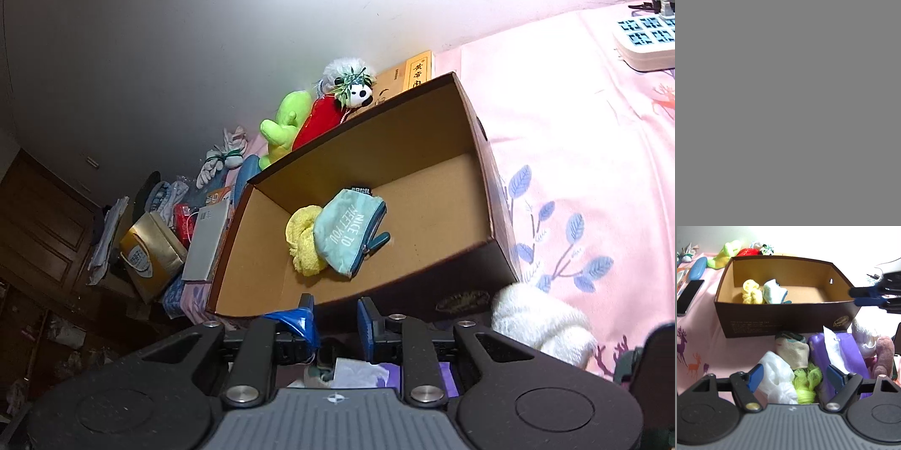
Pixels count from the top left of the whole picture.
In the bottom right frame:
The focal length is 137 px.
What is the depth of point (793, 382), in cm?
21.4
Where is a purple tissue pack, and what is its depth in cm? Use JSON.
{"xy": [837, 354], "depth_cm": 23.4}
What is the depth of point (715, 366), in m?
0.249
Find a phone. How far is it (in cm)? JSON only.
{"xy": [687, 296], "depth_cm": 35.1}
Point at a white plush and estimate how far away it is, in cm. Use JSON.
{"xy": [862, 336], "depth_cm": 28.7}
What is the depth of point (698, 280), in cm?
39.6
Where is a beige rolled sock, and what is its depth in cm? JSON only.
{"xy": [792, 354], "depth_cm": 24.1}
